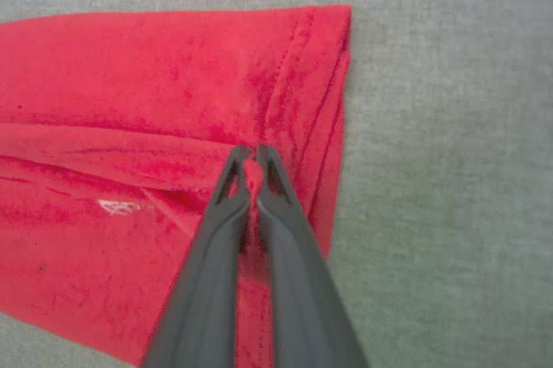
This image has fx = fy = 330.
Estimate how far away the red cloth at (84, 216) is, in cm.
14.3
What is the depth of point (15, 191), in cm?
14.9
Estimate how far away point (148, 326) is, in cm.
12.5
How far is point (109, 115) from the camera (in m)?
0.136
